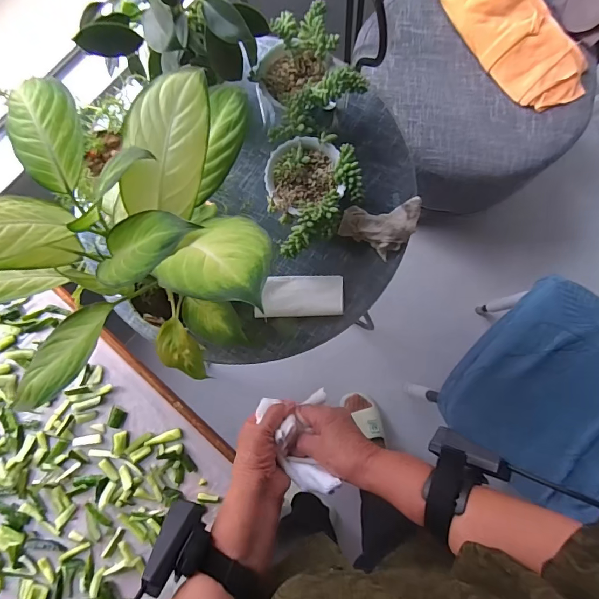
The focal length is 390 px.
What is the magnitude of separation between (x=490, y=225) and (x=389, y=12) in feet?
2.791

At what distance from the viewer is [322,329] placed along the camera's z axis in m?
0.628

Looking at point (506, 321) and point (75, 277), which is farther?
point (506, 321)

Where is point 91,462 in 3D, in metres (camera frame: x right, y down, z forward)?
(-0.347, 0.272, 0.647)

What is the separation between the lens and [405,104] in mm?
868

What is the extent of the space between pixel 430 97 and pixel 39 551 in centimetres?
113.9

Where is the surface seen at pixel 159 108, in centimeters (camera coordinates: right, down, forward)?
(-12.9, -17.7, 35.8)

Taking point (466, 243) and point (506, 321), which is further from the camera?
point (466, 243)

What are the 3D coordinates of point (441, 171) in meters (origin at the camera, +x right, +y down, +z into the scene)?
(0.317, -0.286, 0.861)

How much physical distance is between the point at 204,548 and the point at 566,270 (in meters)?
1.488

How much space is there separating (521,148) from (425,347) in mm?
895

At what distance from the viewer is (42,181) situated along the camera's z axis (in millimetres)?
389

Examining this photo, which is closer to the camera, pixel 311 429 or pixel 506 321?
pixel 311 429

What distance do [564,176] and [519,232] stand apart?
226mm

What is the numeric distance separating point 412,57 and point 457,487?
900 mm

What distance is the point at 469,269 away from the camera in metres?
1.527

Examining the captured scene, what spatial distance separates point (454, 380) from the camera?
776mm

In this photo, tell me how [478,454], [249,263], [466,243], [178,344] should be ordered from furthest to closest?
[466,243], [178,344], [478,454], [249,263]

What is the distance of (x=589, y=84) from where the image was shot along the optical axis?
0.853 meters

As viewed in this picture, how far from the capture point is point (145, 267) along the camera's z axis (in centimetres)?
30.7

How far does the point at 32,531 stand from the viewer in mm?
629

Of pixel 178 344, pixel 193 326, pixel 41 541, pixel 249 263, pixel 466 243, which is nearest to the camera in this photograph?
pixel 249 263

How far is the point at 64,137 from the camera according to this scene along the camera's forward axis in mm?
389
